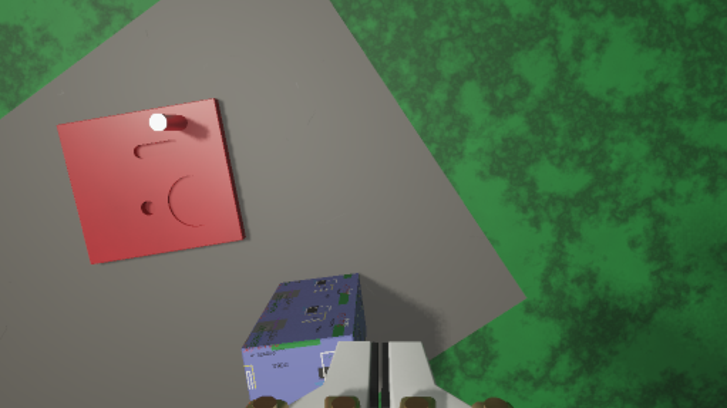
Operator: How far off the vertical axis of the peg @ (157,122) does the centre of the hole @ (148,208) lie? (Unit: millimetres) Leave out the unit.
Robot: 72
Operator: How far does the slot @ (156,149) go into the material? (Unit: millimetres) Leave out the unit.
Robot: 6
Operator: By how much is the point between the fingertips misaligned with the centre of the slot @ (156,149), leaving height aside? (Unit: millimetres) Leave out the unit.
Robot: 175
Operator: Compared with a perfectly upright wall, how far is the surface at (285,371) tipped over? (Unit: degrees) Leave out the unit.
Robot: 90
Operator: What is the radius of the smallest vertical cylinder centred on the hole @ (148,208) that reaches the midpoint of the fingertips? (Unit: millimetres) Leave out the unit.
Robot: 178
